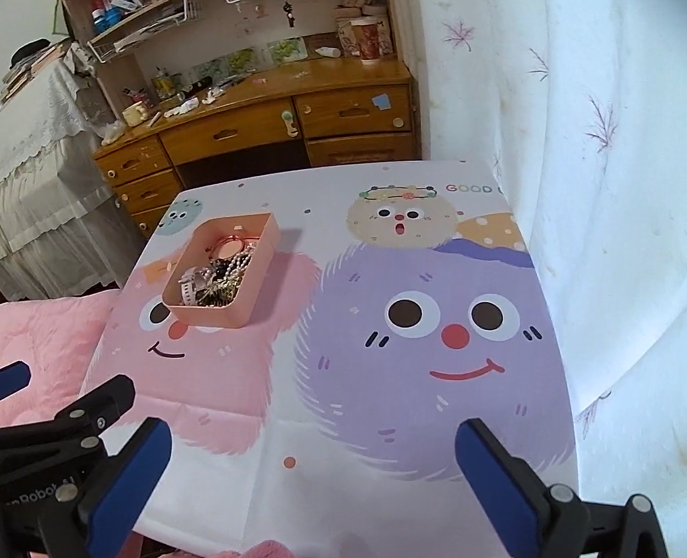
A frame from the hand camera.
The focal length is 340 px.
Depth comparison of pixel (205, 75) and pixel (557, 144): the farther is pixel (205, 75).
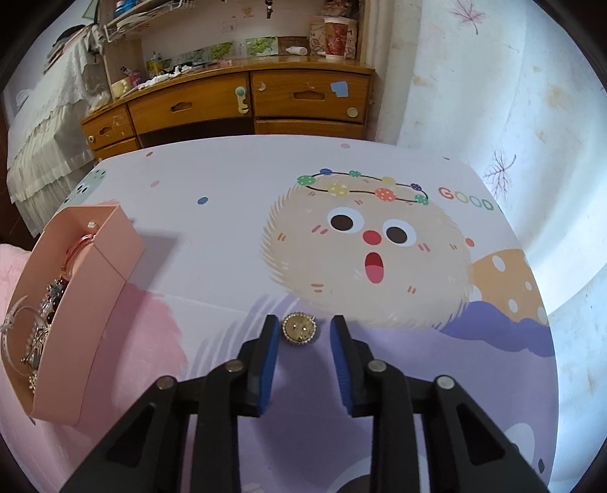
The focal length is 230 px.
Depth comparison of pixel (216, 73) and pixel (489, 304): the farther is pixel (216, 73).
